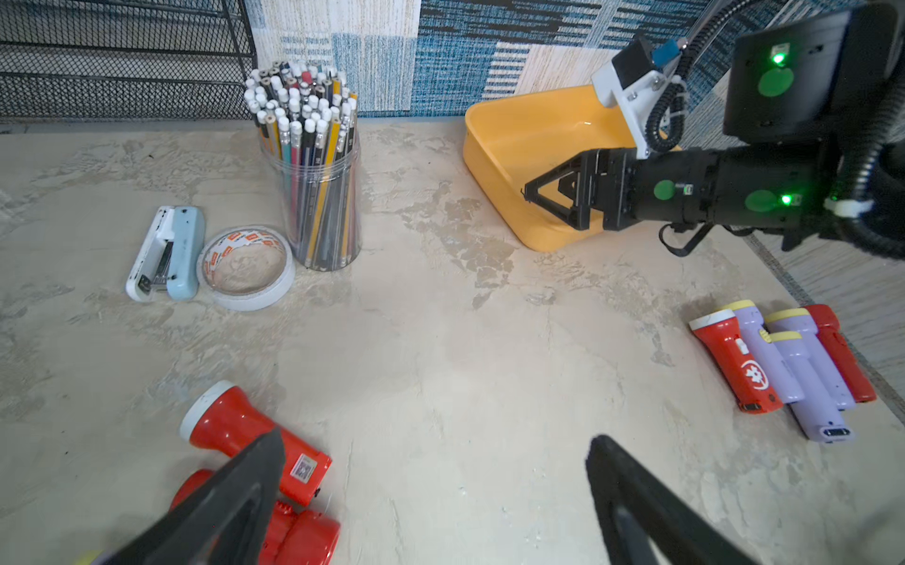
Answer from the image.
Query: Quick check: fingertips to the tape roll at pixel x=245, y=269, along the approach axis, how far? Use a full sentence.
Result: Along where the gripper points, the separation between its tips and the tape roll at pixel x=245, y=269 is 10.3 in.
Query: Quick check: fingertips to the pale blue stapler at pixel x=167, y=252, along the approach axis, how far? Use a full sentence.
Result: Along where the gripper points, the separation between its tips and the pale blue stapler at pixel x=167, y=252 is 9.6 in.
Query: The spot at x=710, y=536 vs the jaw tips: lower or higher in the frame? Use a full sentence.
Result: In the frame, the spot at x=710, y=536 appears lower than the jaw tips.
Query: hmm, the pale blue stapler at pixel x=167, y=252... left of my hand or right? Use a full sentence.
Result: With the gripper as reference, the pale blue stapler at pixel x=167, y=252 sits to the left.
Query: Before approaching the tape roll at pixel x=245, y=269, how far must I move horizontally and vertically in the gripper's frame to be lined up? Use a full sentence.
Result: It's 8.7 in to the left and 2.7 in down in the gripper's frame.
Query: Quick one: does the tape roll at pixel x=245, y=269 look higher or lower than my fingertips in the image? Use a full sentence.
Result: In the image, the tape roll at pixel x=245, y=269 appears higher than the fingertips.
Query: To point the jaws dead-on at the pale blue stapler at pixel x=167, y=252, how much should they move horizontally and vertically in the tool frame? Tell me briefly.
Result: Move 11.2 in to the left and 1.7 in down.
